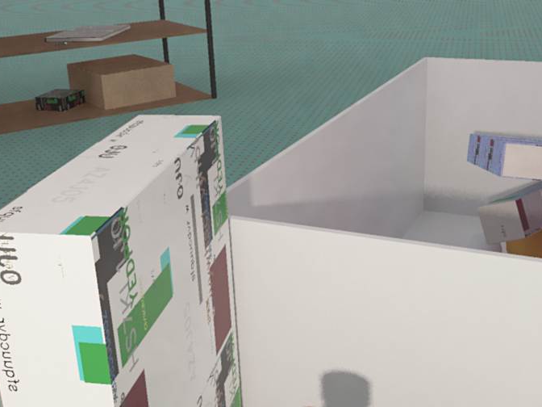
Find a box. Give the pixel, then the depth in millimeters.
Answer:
(524, 211), 781 millimeters

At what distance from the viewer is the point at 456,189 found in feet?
3.499

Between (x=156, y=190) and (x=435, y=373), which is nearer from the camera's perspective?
(x=156, y=190)

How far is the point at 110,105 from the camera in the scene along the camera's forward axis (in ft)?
5.757

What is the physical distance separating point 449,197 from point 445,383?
2.030 ft

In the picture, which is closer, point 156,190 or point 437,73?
point 156,190

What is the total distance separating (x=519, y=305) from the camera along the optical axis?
0.445 metres

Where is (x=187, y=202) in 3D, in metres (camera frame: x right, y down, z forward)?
(-0.046, -0.001, 0.425)

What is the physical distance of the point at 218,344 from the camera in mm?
497

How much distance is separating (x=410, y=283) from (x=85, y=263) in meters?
0.226

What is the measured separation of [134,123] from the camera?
0.473 metres

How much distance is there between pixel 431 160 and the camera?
1.068 meters

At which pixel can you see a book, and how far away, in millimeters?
(537, 157), 733 millimeters

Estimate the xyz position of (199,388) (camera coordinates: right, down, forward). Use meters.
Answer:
(-0.042, 0.110, 0.458)

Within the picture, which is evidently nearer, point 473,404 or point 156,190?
point 156,190

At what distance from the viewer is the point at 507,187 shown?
3.391ft

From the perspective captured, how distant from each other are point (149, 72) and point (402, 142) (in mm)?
968

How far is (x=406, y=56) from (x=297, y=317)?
184.4cm

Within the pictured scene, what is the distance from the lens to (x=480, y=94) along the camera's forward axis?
3.306ft
